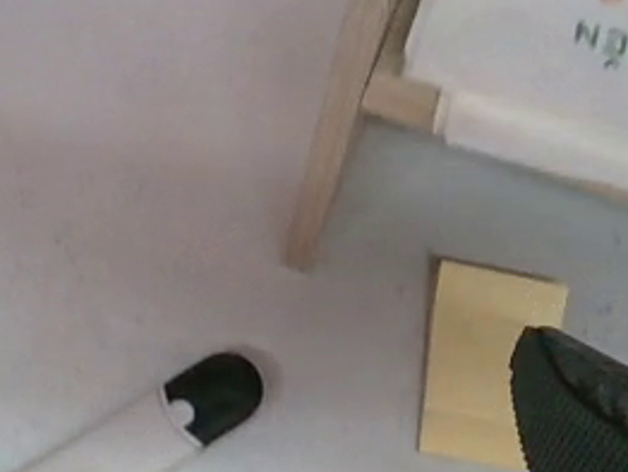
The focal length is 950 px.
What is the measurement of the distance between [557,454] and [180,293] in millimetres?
251

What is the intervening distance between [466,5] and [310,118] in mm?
148

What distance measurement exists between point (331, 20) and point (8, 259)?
18.8 centimetres

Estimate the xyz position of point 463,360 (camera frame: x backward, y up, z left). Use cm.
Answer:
(-37.1, -4.8, -5.7)

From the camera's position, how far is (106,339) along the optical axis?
14.06 inches

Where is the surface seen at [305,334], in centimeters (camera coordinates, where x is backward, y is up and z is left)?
(-37.0, -3.8, 0.4)

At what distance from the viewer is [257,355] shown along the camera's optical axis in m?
0.363

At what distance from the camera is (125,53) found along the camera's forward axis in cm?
42.1

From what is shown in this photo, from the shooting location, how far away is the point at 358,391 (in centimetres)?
36.3

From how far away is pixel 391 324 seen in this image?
37.8cm

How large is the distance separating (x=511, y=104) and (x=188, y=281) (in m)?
0.159

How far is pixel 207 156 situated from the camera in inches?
15.83

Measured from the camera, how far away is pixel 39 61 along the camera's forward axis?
0.413 meters

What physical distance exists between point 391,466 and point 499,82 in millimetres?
153

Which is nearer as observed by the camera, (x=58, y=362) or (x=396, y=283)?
(x=58, y=362)

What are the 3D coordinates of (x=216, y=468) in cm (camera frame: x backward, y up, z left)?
(-34.1, -8.4, 3.5)

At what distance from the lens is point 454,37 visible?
0.272 m

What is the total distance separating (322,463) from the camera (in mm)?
348

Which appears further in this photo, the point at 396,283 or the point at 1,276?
the point at 396,283

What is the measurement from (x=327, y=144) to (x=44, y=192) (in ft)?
0.459
